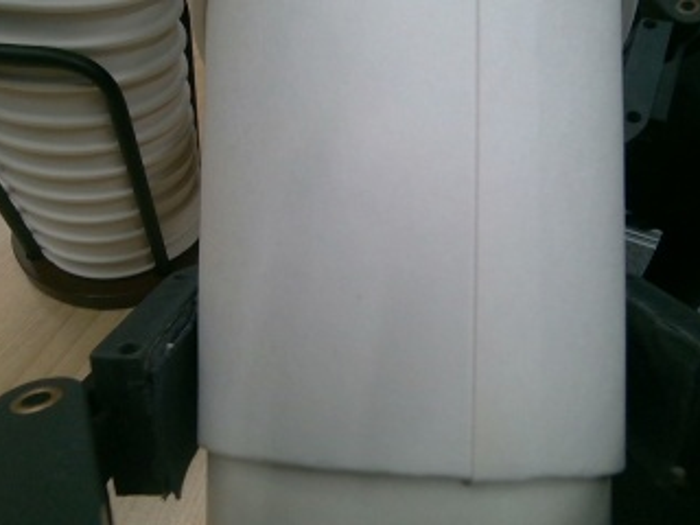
Find which of the surface at x=112, y=33 and the surface at x=495, y=375 lies farther from the camera.
the surface at x=112, y=33

Check if the surface at x=191, y=372 is closer to camera than the surface at x=95, y=261. Reply YES or NO.
YES

From this vantage point, how far off is the surface at x=103, y=372? Use mm. Roughly is fine. Spell it out.
sixty-four millimetres

I need the actual distance from the surface at x=33, y=401 to the surface at x=103, y=372, not the on-screen one. Use mm. Roughly is fine. Spell it out.
ten millimetres

